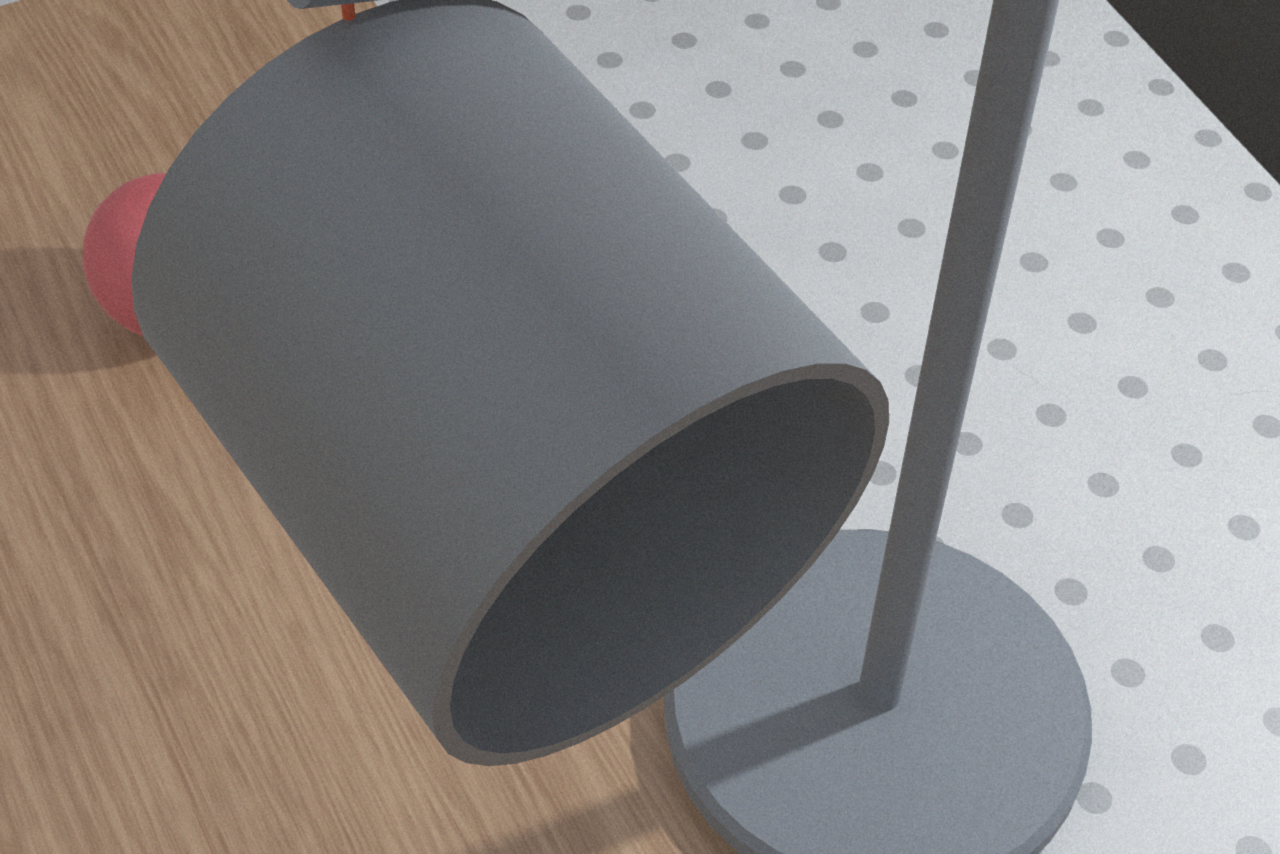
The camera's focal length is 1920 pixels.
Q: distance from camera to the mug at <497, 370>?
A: 26.6 centimetres
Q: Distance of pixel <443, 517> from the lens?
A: 26.5 centimetres
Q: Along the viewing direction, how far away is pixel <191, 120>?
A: 83.4 centimetres
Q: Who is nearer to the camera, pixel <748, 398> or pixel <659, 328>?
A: pixel <659, 328>
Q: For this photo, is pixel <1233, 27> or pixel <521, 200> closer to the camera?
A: pixel <521, 200>
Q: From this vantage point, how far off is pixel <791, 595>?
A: 66.1 centimetres
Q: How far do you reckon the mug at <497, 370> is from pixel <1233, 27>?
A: 82.0 centimetres
